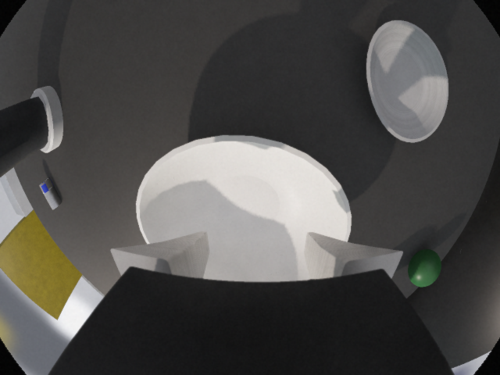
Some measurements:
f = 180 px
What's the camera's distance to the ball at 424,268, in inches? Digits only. 6.6
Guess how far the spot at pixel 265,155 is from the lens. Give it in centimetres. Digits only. 12.3
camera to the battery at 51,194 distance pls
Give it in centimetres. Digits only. 16.9
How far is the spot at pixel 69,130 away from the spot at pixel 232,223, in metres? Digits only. 0.229
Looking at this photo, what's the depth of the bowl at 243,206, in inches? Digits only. 6.5
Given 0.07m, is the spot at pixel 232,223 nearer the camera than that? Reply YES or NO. NO.
